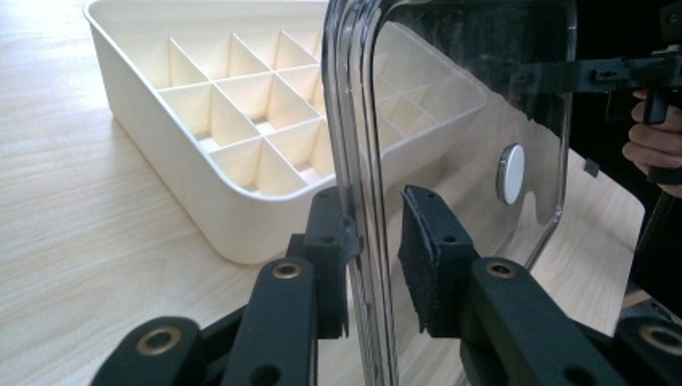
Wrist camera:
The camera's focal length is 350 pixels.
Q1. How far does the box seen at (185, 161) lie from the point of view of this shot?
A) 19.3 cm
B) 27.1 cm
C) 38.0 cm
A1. A

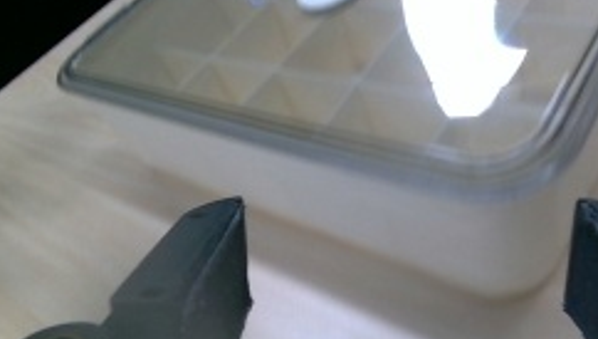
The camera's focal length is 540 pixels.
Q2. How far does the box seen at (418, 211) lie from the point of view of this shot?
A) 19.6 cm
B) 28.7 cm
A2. A

